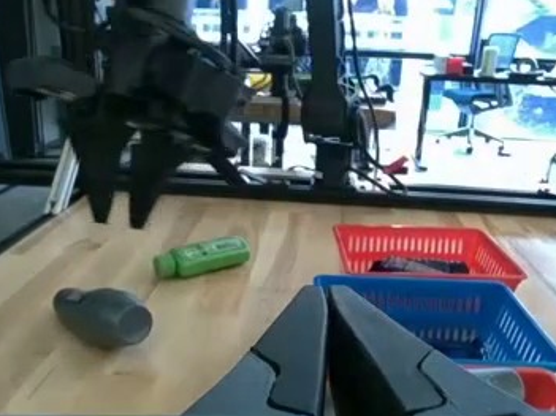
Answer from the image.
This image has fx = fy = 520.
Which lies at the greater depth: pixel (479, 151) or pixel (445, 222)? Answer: pixel (479, 151)
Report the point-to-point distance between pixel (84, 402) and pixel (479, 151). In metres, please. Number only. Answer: 3.88
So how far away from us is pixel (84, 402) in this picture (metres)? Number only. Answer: 0.34
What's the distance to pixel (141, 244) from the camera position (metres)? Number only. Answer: 0.59
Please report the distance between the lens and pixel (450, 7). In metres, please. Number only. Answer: 3.65
